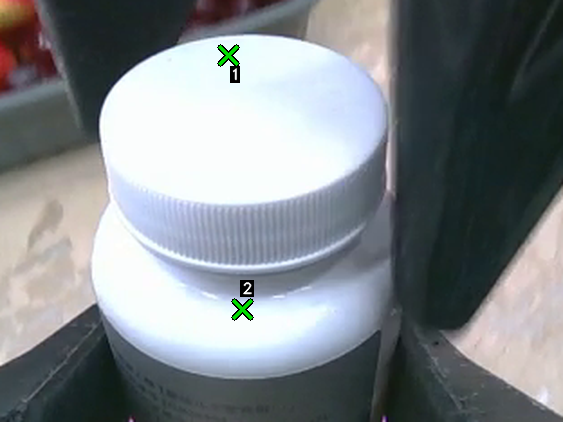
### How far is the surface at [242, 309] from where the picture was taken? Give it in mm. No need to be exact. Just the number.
92

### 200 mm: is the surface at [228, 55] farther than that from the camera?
nope

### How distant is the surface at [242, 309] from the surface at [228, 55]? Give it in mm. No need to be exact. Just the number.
36

